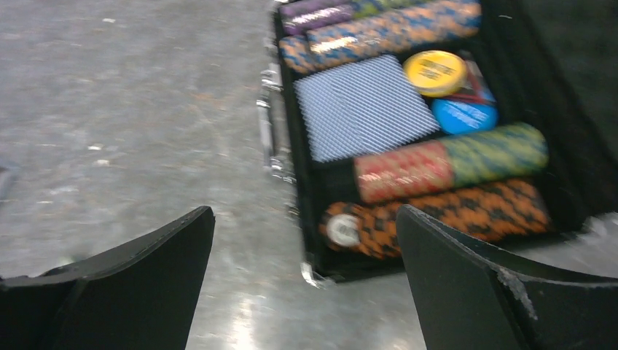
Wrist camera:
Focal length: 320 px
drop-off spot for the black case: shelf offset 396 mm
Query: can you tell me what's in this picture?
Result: a gripper's two dark fingers reach over a grey speckled surface toward an open black case holding colorful patterned rolls, a light patterned rectangle and a couple of round things.
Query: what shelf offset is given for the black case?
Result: 396 mm
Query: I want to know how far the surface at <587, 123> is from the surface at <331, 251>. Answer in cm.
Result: Estimated: 21.7 cm.
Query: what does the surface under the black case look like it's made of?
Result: it looks like concrete or some similar grey stone-like material.
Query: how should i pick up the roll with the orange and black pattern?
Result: grip it gently across its narrow width
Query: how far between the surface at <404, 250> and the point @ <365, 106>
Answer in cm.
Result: I get 17.0 cm.
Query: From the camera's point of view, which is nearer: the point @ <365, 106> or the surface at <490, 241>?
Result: The surface at <490, 241>, by the look of it.
